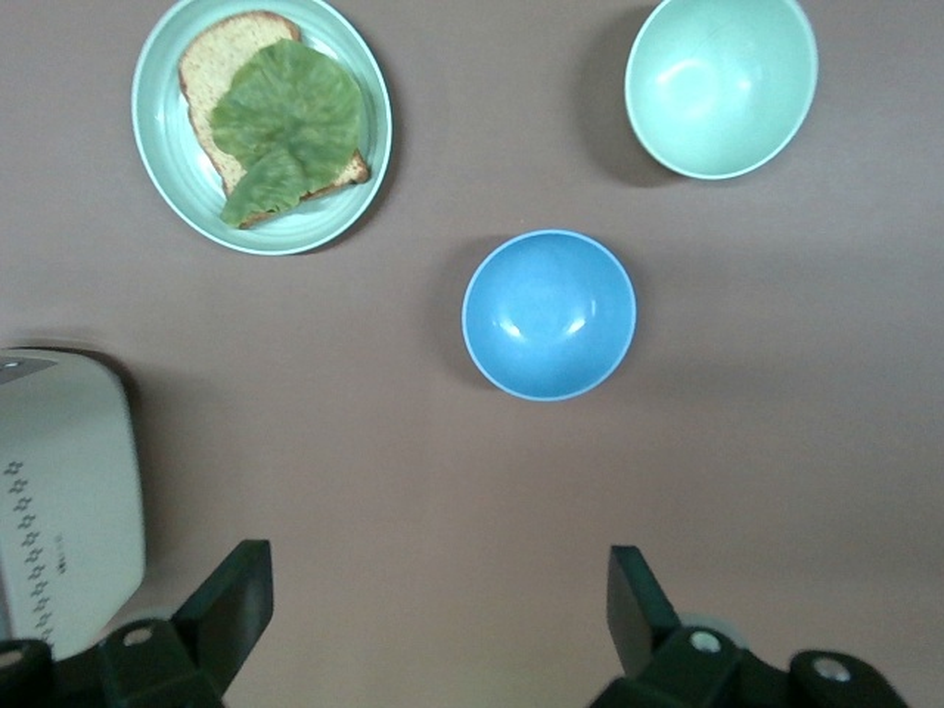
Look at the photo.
Operator: Right or left: which way to slide the gripper toward the mint-green bowl at (719, 70)? Tell me briefly.
Robot: Right, judging by the image.
Operator: Right or left: which way to slide the gripper toward the blue bowl at (549, 309)? Tell me briefly.
Robot: Right, judging by the image.
Operator: Which vertical way does the arm shift, in its camera's picture, to aim straight at the blue bowl at (549, 309)? Tell me briefly.
Robot: Shift up.
